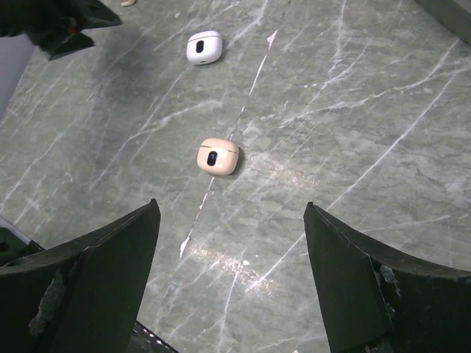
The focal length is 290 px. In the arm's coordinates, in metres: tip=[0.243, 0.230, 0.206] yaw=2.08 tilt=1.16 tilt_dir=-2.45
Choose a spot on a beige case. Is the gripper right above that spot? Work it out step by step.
Beige case: pixel (226, 150)
Spot straight below the gripper: (303, 230)
Offset right in the image ≈ -0.084 m
Offset up in the image ≈ 0.096 m
Image right, in the arm's axes = (cos(yaw), sin(yaw)) = (cos(2.08), sin(2.08)) = (-0.487, 0.873)
Image up, in the arm's axes = (-sin(yaw), cos(yaw)) = (-0.873, -0.487)
Move = offset right × image right + offset up × image up = -0.084 × (-0.487, 0.873) + 0.096 × (-0.873, -0.487) = (-0.043, -0.120) m
New position = tip + move = (0.243, 0.230) + (-0.043, -0.120) = (0.200, 0.110) m
Length of the move = √((-0.043)² + (-0.120)²) = 0.127 m
Lined up (within 0.02 m)? 0.127 ≥ 0.02, so no
